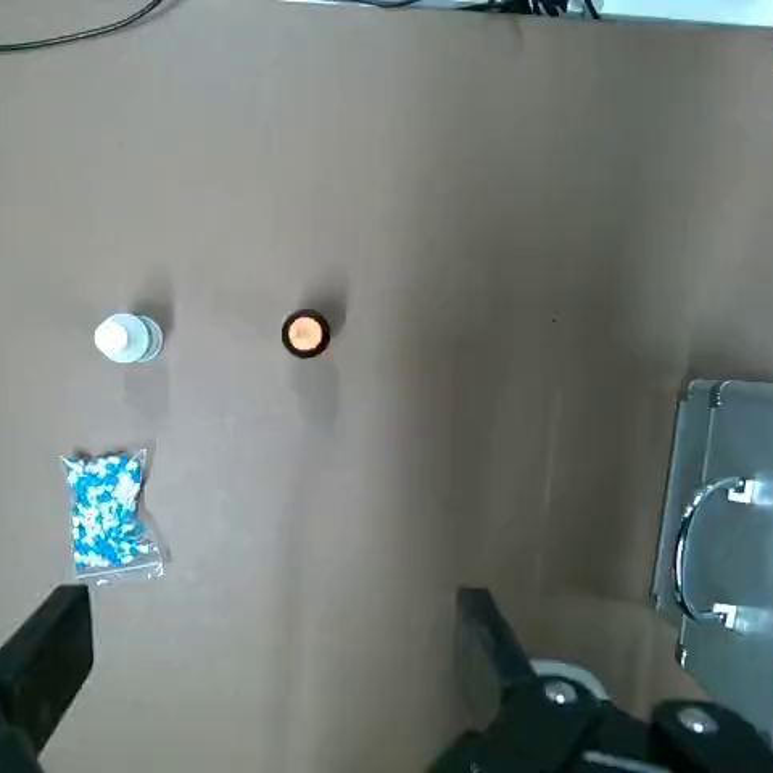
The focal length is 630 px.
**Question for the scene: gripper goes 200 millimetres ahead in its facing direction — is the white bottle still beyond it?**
yep

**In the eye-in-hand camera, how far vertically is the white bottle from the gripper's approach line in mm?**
up: 50 millimetres

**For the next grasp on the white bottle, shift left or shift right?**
left

